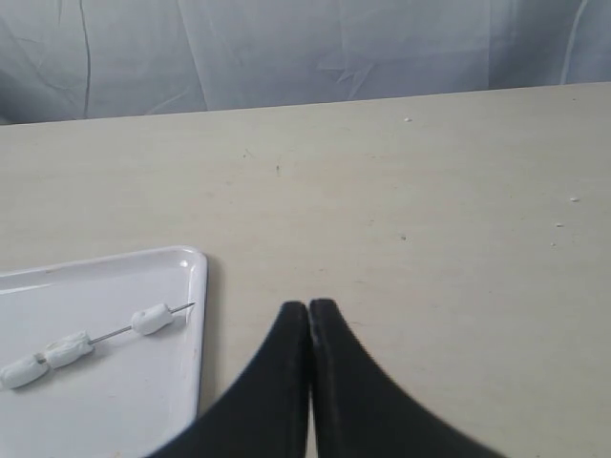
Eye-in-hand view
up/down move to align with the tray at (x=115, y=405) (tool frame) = 15.3 cm down
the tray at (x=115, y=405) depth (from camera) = 30.8 cm
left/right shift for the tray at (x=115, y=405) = 12.2 cm to the left
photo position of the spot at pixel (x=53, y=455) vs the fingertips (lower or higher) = lower
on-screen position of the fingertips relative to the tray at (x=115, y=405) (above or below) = above
